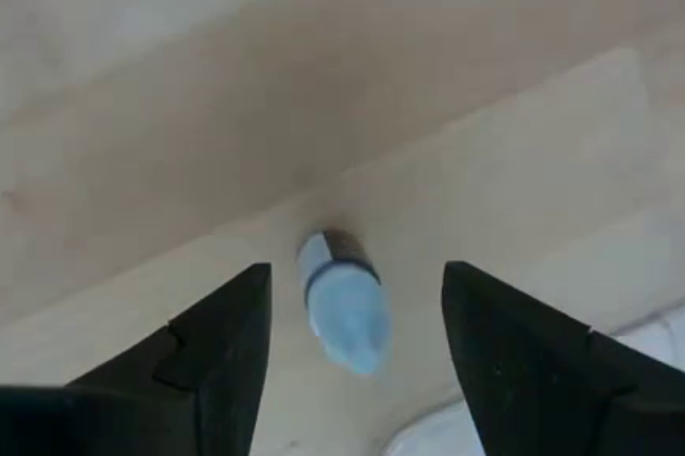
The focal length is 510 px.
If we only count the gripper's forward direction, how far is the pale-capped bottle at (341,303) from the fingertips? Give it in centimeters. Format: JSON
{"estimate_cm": 1.7}
